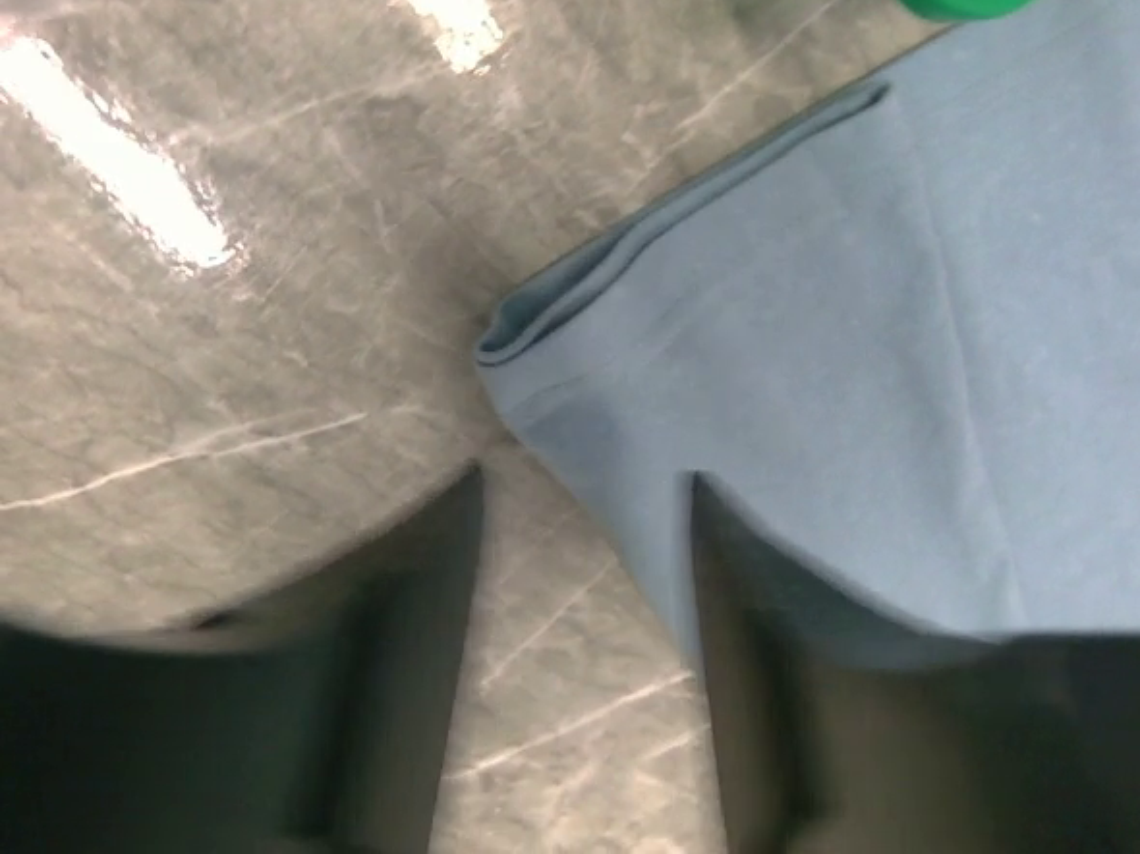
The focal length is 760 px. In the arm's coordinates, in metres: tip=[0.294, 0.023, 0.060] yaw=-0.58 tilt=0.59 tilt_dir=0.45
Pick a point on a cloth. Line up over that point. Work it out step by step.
Cloth: pixel (934, 323)
Going straight down, the gripper lands at: (533, 398)
Error right in the image ≈ 0.122 m
Error up in the image ≈ 0.008 m
Image right, in the arm's axes = (cos(yaw), sin(yaw)) = (cos(-0.58), sin(-0.58)) = (0.836, -0.548)
Image up, in the arm's axes = (-sin(yaw), cos(yaw)) = (0.548, 0.836)
Move = error right × image right + error up × image up = 0.122 × (0.836, -0.548) + 0.008 × (0.548, 0.836) = (0.106, -0.060) m
Goal = tip + move = (0.294, 0.023) + (0.106, -0.060) = (0.400, -0.037) m
Distance to move = √(0.106² + (-0.060)²) = 0.122 m
Lined up already (within 0.02 m)? 0.122 ≥ 0.02, so no
